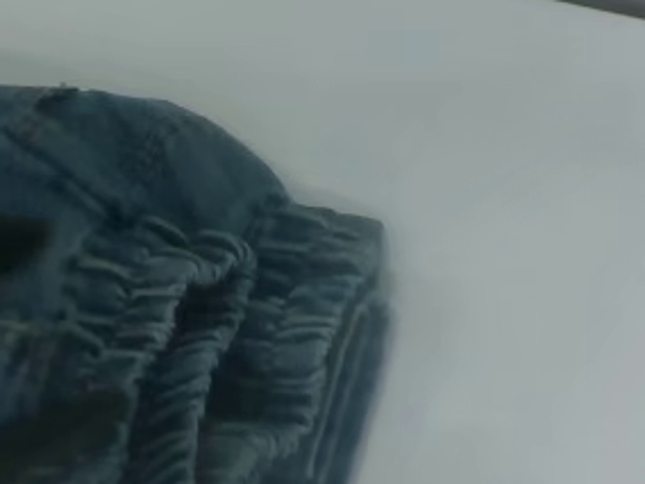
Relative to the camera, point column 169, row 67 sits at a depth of 603 millimetres.
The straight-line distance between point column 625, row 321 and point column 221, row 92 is 197 millimetres.
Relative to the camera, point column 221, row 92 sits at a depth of 593 millimetres.
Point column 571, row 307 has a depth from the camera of 522 millimetres.
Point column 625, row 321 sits 516 millimetres from the camera.
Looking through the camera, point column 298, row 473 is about 496 millimetres away.
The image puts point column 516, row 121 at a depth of 561 millimetres.
